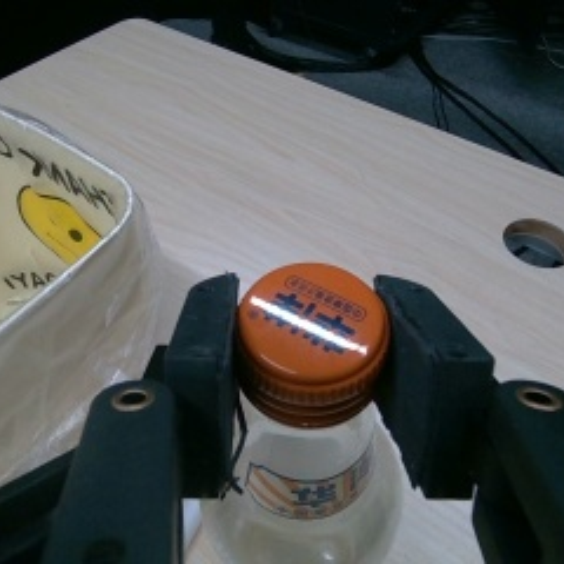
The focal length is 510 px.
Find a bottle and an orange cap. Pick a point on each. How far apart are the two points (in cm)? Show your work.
Bottle: pixel (309, 370), depth ≈ 8.1 cm
Orange cap: pixel (313, 316), depth ≈ 8.9 cm
Gap across the image ≈ 0.8 cm
Depth gap = 8.9 − 8.1 = 0.8 cm
Distance = √(gap across the image² + depth gap²) = √(0.8² + 0.8²) = 1.1 cm
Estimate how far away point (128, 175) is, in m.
0.443
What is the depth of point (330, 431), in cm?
8.8
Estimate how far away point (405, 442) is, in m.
0.084
